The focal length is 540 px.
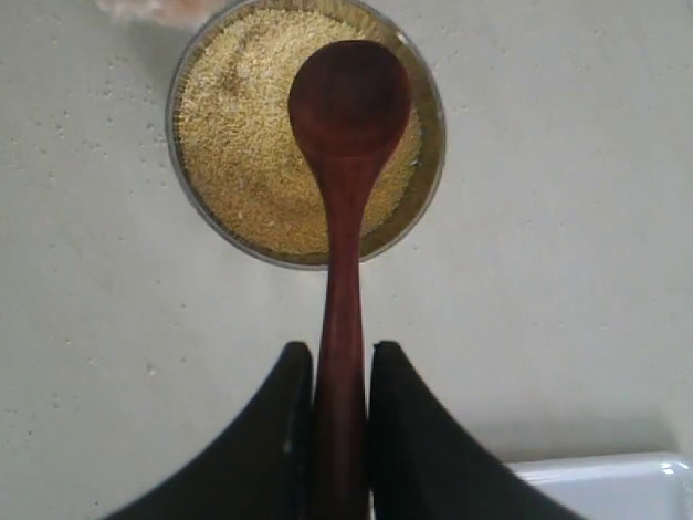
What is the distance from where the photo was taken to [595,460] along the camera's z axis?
37.5 centimetres

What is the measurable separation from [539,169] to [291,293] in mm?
188

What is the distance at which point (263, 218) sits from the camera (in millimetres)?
277

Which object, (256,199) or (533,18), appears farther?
(533,18)

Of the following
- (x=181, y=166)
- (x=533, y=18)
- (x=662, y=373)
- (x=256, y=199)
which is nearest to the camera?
(x=181, y=166)

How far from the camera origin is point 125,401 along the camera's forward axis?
0.303 meters

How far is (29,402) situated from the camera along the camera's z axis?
0.952ft

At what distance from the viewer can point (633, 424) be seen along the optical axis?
1.284 ft

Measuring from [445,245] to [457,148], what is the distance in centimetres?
6.3

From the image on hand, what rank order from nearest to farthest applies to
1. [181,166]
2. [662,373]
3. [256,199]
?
[181,166]
[256,199]
[662,373]

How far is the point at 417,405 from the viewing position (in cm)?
9.1

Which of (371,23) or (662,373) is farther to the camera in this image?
(662,373)

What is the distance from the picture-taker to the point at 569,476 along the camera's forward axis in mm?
374

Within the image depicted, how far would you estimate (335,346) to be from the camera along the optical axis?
10.2cm

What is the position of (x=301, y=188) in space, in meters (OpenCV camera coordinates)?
(-0.024, -0.038, 0.285)

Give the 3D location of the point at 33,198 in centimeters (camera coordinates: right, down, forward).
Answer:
(-16.5, -3.2, 28.8)

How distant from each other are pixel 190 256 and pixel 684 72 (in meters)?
0.379

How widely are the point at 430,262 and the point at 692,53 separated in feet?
0.869

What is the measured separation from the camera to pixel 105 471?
30.1cm

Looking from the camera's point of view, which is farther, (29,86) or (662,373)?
(662,373)

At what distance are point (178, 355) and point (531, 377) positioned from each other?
22.7 centimetres

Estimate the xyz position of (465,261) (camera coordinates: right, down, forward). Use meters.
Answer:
(0.078, 0.001, 0.355)

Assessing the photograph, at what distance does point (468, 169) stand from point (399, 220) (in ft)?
0.315
